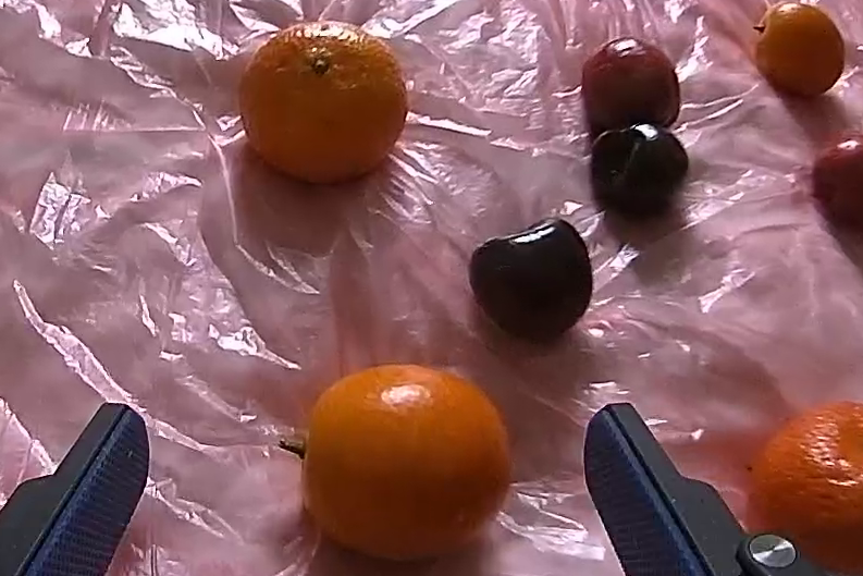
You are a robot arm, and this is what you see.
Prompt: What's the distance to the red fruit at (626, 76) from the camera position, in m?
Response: 0.183 metres

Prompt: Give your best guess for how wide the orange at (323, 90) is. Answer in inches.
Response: 1.7 inches

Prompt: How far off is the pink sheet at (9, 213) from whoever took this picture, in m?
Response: 0.156 metres

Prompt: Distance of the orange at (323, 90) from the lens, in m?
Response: 0.163 metres

